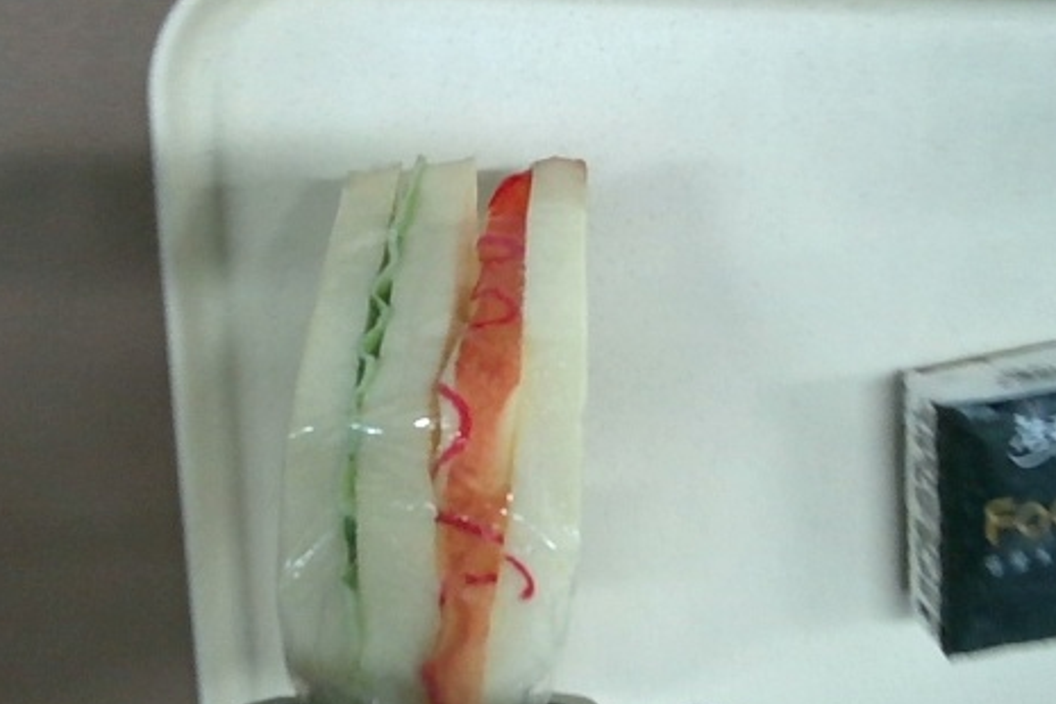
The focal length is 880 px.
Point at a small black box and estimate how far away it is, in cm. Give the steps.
Pixel: (1023, 496)
Endpoints: (1024, 346), (1024, 643)
Size in the image = 643 − 346 = 297 px
Actual size ≈ 7.9 cm
Depth = focal length × actual size ÷ size in the image = 880 × 7.9 ÷ 297 = 23.4 cm
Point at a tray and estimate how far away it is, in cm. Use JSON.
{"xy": [759, 94], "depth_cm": 21.6}
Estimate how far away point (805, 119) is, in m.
0.218
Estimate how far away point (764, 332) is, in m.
0.230
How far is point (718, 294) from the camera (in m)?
0.227
